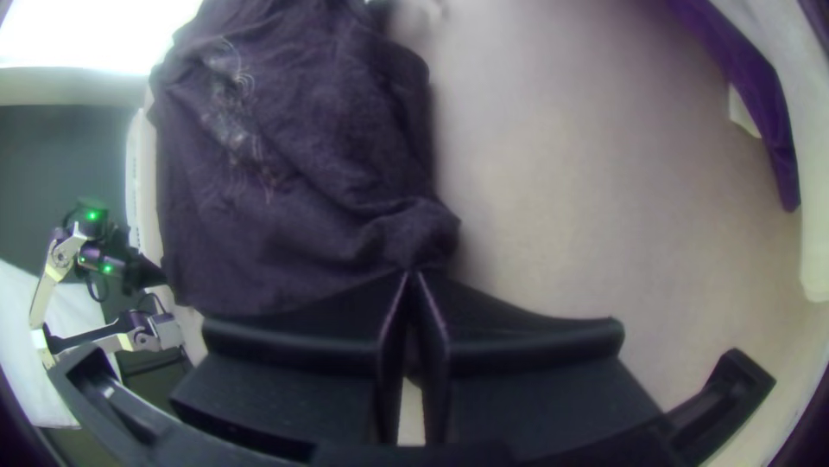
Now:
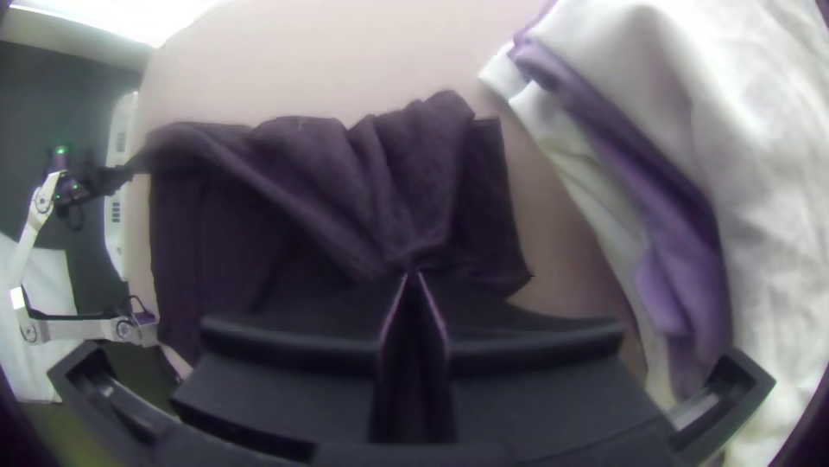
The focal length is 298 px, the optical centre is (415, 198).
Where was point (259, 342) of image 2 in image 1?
on the gripper
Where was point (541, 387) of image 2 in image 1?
on the gripper
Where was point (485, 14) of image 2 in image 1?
out of view
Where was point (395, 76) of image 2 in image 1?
out of view
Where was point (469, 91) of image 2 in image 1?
out of view
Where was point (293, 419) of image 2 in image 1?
on the gripper
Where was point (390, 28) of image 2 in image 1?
out of view
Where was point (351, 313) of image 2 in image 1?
on the gripper
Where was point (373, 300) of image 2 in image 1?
on the gripper
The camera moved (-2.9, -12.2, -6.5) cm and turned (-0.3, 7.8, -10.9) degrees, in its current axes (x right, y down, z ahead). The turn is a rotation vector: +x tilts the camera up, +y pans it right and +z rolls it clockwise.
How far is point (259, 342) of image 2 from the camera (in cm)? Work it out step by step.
In image 1: it moves with the camera, so can't triangulate
Depth ≈ 3.6 cm
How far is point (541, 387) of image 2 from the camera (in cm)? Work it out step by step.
In image 1: it moves with the camera, so can't triangulate
Depth ≈ 3.5 cm
